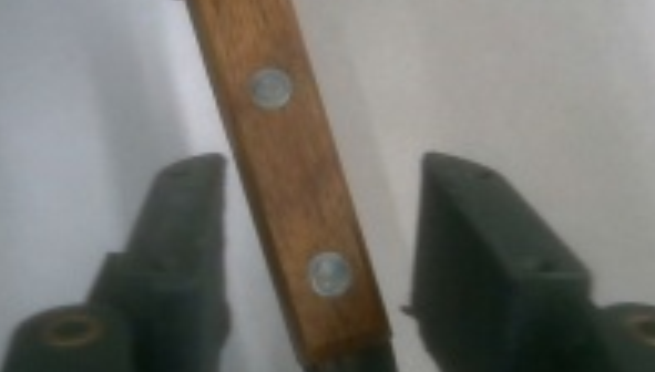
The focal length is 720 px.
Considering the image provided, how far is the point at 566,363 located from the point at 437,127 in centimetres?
9.1

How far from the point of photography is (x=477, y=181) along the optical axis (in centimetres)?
9.3

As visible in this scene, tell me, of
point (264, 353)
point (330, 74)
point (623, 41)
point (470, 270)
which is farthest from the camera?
point (623, 41)

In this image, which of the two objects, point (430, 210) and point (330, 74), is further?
point (330, 74)

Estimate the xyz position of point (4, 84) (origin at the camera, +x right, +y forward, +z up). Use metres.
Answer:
(-0.067, 0.144, 0.021)

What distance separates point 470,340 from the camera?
84 millimetres

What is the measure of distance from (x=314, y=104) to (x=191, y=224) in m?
0.026

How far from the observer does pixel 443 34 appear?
0.172 m

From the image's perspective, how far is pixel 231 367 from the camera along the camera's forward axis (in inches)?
5.29

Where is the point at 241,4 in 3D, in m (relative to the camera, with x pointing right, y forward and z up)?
(-0.012, 0.102, 0.026)

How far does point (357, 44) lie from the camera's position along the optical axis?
0.166 m

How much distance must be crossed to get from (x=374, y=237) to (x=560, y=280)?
0.077 meters

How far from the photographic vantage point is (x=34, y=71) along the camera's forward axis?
147 mm

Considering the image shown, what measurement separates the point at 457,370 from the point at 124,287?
41mm

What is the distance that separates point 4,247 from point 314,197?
0.227 ft

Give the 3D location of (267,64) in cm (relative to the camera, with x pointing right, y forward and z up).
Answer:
(-0.9, 10.1, 1.7)

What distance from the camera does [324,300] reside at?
96mm

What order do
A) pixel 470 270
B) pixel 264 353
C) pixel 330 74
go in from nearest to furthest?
pixel 470 270 → pixel 264 353 → pixel 330 74

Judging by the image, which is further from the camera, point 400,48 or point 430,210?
point 400,48

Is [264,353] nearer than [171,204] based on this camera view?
No

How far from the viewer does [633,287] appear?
0.520 feet

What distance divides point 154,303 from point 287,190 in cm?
3.3

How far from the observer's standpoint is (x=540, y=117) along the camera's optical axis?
6.64 inches
